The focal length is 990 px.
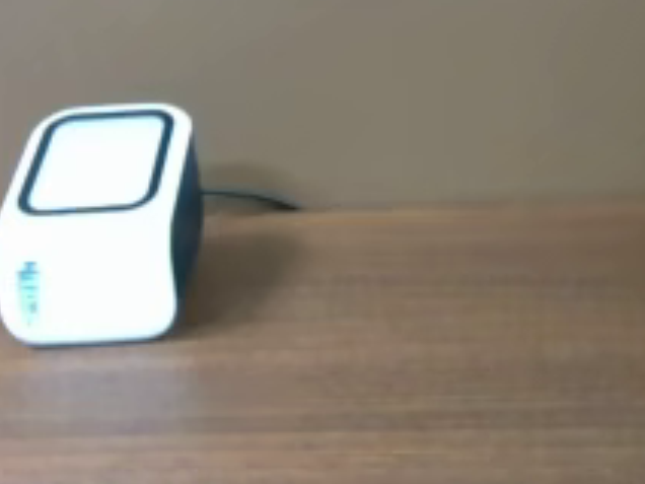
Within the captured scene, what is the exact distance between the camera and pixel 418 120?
61.5cm

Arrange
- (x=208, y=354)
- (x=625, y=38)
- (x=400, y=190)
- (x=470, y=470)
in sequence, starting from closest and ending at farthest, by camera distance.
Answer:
(x=470, y=470) < (x=208, y=354) < (x=625, y=38) < (x=400, y=190)

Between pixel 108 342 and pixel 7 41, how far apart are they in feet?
0.70

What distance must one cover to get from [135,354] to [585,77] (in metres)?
0.31

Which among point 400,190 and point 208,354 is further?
point 400,190

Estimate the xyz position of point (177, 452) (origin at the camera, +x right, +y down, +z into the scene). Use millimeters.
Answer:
(-59, 90, 436)

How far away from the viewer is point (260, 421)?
1.474 ft

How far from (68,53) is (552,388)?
0.36 meters

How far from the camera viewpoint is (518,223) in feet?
1.97

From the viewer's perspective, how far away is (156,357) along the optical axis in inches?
20.08

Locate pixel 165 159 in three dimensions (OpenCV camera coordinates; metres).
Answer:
(-0.080, -0.044, 0.546)

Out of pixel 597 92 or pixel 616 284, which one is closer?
pixel 616 284

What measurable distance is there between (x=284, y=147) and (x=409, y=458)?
0.906 feet

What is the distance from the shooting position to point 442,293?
0.53 m

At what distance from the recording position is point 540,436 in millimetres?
410

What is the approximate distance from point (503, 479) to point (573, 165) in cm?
28.1

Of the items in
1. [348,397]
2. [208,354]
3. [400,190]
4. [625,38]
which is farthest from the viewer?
[400,190]

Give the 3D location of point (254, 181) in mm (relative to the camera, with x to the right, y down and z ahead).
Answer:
(-41, -39, 648)

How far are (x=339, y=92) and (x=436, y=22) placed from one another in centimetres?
7.4

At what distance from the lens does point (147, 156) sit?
0.55 m

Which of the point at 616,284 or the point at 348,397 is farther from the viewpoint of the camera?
the point at 616,284

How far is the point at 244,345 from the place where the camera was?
0.51 meters

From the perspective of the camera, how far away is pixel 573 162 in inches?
24.13
